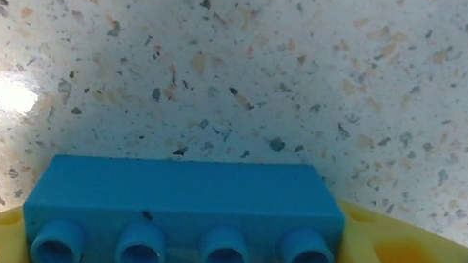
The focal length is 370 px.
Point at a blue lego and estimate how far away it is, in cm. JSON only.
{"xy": [127, 233], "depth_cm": 7.2}
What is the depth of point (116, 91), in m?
0.09
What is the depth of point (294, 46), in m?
0.08
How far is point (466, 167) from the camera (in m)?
0.09
